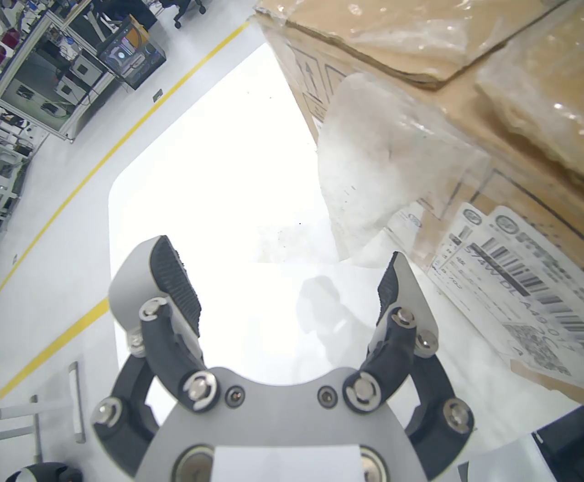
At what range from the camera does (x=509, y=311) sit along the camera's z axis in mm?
96

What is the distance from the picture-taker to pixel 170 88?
1797mm

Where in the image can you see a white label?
(515,291)

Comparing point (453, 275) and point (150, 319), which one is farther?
point (453, 275)

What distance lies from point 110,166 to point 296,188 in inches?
89.75

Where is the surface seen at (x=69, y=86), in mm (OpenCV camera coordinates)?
(-2334, -1692, 2116)

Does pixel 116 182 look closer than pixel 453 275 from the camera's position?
No

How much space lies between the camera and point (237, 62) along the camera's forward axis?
4.912ft

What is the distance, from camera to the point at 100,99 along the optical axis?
2510mm

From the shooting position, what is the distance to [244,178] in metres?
0.30

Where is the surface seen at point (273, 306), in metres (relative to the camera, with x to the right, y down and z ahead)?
(-0.011, 0.068, 0.236)

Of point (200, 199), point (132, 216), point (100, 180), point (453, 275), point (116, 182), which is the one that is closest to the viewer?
point (453, 275)

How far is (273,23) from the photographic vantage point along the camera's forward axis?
100mm

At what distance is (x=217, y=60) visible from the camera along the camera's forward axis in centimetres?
161.7

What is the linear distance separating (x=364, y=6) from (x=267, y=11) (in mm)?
55

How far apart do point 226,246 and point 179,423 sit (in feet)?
0.78

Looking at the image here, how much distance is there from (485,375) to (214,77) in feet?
6.70

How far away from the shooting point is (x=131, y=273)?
0.08m
